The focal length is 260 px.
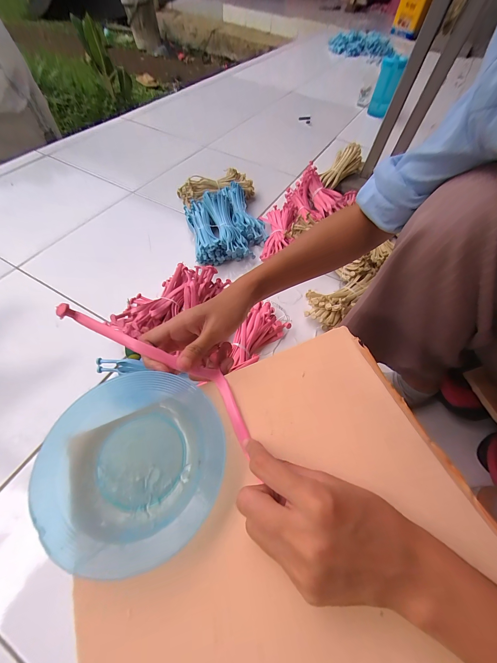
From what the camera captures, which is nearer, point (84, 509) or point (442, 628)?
point (442, 628)

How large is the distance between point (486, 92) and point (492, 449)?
513 mm

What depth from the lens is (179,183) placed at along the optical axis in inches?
37.01

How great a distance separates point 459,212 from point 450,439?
0.43 meters

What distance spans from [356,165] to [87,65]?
1864 mm

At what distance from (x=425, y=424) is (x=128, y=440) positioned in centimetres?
50.5

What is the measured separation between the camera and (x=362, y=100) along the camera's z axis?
1.20m

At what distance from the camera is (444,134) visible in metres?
0.21

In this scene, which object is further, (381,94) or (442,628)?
(381,94)

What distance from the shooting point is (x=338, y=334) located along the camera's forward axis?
10.71 inches

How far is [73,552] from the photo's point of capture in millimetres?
160

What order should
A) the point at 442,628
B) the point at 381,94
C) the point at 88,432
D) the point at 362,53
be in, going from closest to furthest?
the point at 442,628 < the point at 88,432 < the point at 381,94 < the point at 362,53

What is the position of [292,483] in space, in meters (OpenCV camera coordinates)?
(0.027, 0.094, 0.160)

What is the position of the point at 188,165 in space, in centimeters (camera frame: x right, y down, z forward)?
(-21.6, -60.0, 93.1)

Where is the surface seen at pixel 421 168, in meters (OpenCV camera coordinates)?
(0.156, -0.147, 0.232)

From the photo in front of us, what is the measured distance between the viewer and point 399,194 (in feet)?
0.83

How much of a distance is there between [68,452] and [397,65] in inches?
61.96

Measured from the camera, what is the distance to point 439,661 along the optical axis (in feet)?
0.51

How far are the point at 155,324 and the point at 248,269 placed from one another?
0.33 meters

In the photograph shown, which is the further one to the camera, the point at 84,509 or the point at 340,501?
the point at 84,509

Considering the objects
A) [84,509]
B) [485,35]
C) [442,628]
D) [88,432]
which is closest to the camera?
[442,628]

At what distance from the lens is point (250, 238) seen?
67.4 cm

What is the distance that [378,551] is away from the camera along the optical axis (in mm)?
150
